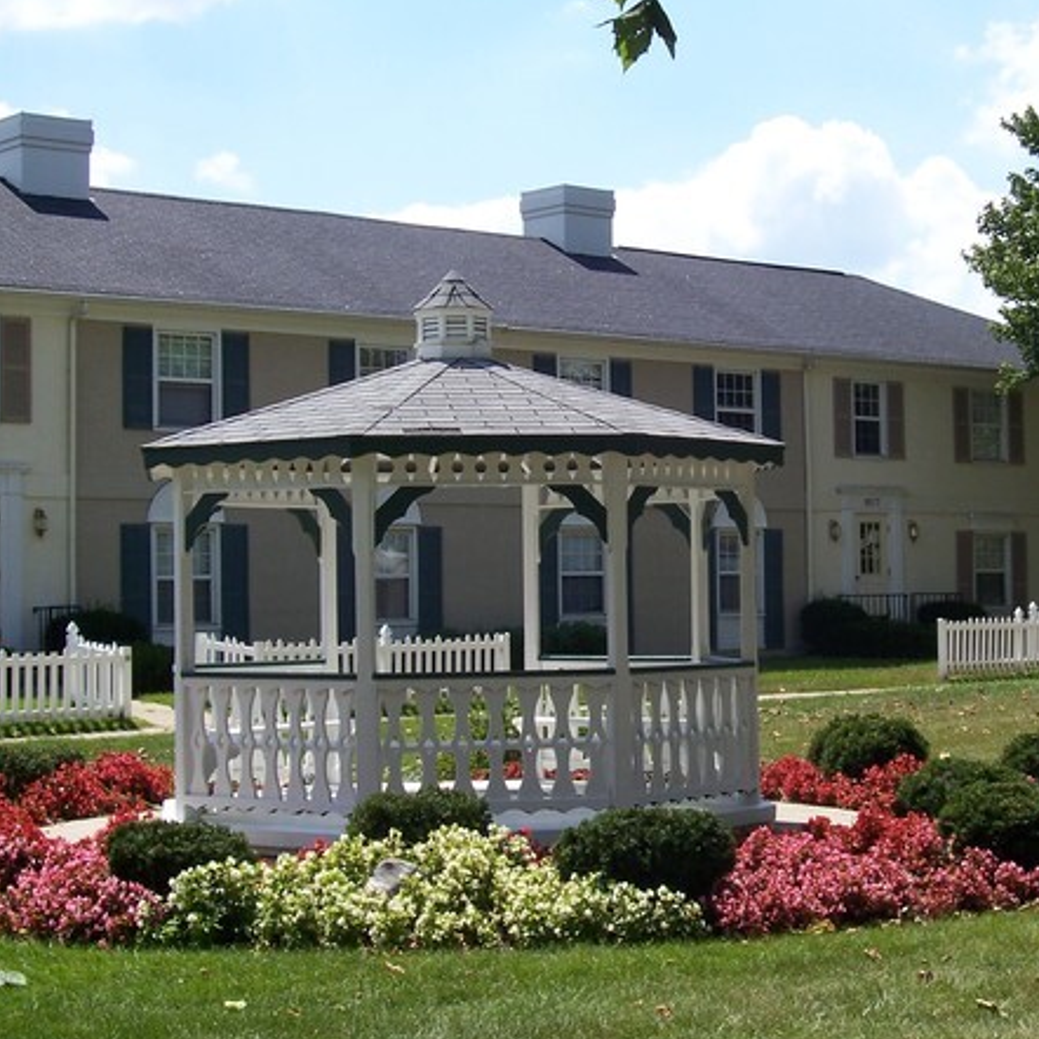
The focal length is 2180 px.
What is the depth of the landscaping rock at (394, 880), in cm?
1115.6
